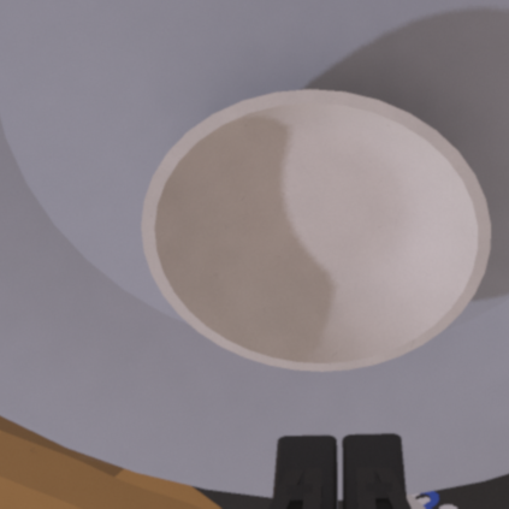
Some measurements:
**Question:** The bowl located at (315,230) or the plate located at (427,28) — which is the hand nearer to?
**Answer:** the bowl

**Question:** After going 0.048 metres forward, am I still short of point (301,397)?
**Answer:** yes

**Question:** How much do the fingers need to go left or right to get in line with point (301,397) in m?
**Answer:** left 0.012 metres

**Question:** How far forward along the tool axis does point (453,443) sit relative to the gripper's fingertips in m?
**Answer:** approximately 0.064 metres

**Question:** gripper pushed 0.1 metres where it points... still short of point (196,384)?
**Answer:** no

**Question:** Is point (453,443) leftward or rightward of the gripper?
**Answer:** right

